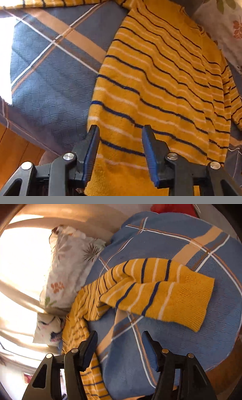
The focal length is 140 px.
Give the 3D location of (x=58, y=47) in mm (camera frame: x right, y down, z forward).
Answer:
(-94, -75, 193)

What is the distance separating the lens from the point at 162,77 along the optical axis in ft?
0.81

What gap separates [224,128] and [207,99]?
99 millimetres

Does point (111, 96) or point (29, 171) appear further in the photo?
point (111, 96)

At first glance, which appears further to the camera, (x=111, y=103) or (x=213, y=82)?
(x=213, y=82)

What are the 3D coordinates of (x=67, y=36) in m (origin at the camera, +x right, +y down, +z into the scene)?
(-0.086, -0.099, 0.205)

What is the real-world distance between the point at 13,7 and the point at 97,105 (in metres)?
0.24

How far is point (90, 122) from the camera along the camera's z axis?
0.539 feet

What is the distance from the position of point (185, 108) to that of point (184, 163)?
190mm

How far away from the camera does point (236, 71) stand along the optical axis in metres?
0.48

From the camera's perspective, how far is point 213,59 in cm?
35.5

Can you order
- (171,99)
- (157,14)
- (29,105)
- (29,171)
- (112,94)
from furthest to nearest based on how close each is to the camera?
(157,14)
(171,99)
(112,94)
(29,105)
(29,171)

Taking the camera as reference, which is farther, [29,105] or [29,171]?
[29,105]

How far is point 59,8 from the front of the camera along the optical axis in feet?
0.70

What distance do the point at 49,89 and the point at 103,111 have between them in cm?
7.6

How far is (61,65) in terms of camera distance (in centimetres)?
18.7

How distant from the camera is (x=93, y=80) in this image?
20.1 cm

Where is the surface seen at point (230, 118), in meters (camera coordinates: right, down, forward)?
(0.297, 0.060, 0.307)

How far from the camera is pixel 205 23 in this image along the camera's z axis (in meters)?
0.42

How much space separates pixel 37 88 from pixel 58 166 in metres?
0.13

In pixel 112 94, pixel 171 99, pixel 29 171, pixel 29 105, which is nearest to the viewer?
pixel 29 171

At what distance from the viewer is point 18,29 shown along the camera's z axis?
17.0 cm

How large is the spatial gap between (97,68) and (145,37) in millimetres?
121
